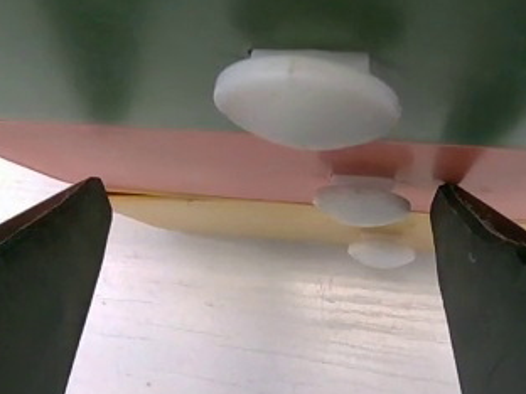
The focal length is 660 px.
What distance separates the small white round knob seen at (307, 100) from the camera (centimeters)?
It's roughly 7.8 centimeters from the lens.
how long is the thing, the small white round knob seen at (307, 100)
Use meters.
around 0.022 meters
